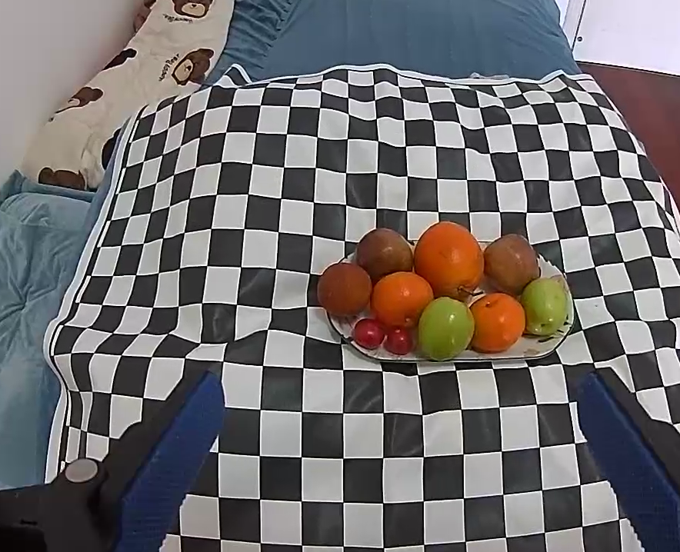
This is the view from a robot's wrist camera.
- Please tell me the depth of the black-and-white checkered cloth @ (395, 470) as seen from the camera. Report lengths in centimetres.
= 41.3
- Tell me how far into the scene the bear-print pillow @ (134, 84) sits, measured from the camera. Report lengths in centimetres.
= 120.0
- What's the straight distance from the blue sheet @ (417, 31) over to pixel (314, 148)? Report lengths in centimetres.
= 100.4
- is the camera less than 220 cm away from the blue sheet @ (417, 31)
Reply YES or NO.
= YES
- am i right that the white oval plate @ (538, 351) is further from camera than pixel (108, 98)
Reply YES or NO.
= NO
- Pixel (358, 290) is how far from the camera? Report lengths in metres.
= 0.466
